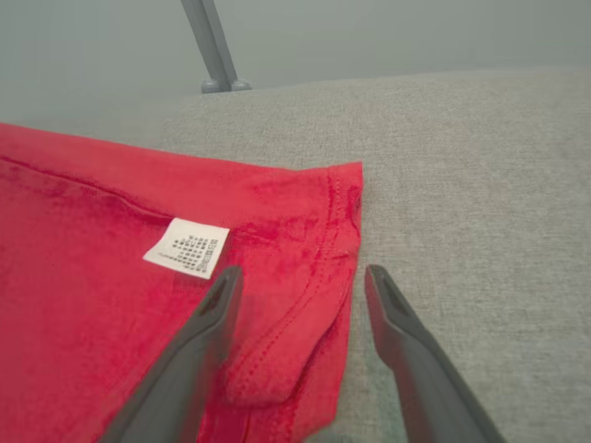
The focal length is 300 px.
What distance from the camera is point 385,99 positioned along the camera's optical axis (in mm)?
230

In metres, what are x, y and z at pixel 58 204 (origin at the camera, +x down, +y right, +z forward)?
(-0.009, -0.133, 0.170)

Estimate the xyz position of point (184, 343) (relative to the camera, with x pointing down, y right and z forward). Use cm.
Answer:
(3.0, -2.7, 7.3)

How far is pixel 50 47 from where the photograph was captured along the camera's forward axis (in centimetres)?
56.8

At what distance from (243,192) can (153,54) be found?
545 mm

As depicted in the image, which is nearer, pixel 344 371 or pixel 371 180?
pixel 344 371

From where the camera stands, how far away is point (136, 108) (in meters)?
0.290

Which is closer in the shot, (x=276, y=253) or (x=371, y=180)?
(x=276, y=253)

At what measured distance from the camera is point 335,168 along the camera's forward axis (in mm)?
159

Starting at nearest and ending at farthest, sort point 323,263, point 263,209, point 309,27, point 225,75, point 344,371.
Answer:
point 344,371 < point 323,263 < point 263,209 < point 309,27 < point 225,75

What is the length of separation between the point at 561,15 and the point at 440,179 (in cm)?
46.9

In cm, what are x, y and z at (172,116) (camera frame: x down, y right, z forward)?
(-8.8, -10.3, 26.1)

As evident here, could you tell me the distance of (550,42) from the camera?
0.441 m

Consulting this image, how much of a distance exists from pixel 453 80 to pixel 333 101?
9.5 cm

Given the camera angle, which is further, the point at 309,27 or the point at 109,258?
the point at 309,27

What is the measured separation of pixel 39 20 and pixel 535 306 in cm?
78.4

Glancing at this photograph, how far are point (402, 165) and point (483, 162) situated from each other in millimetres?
43

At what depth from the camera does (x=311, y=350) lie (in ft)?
0.342

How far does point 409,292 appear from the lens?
118 mm

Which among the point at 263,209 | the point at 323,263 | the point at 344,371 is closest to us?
the point at 344,371

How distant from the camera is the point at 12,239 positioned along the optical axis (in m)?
0.160

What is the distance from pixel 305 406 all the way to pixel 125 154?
15.9cm

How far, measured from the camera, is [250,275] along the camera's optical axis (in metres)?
0.129
